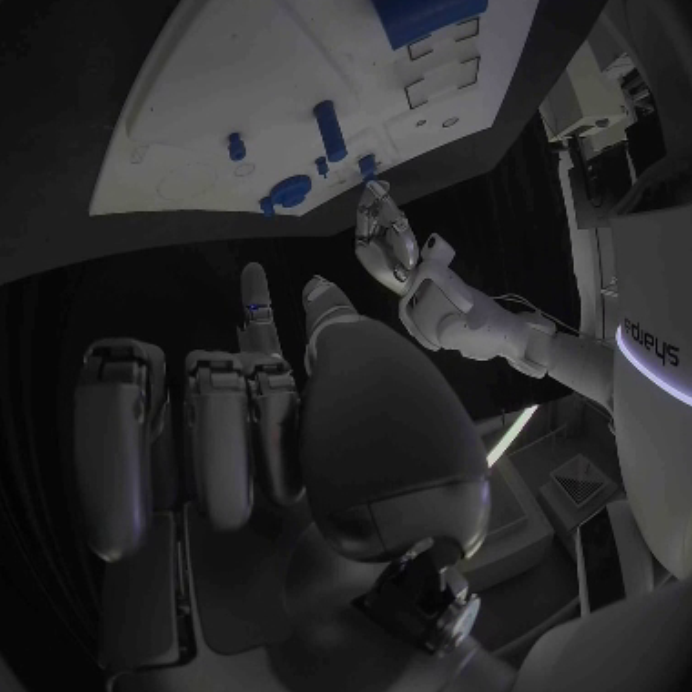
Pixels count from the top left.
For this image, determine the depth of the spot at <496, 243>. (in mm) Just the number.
1379

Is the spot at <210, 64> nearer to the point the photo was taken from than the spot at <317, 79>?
yes

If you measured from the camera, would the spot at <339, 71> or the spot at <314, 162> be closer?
spot at <339, 71>

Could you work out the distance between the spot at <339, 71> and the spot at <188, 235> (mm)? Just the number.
326

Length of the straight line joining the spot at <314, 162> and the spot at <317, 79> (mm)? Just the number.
163

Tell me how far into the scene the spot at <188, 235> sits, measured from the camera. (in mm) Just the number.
337

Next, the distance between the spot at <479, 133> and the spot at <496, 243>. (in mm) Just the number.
1259

